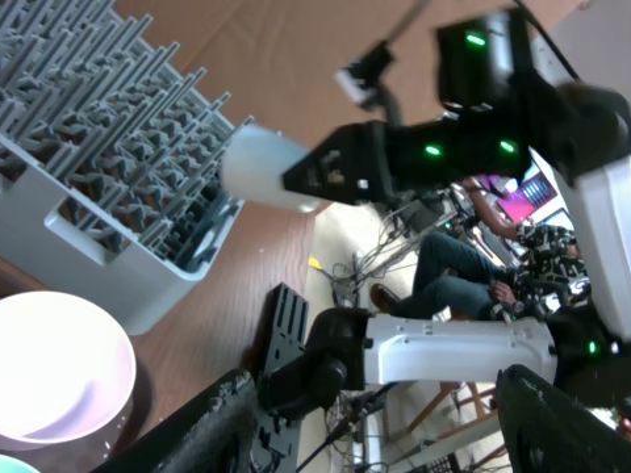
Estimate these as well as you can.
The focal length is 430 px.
- How far must I push the gripper forward so the fingertips line up with the bowl @ (44, 359)?
- 0.195 m.
- Lateral shift needed to align the end effector with the bowl @ (44, 359)?
- Left: 0.269 m.
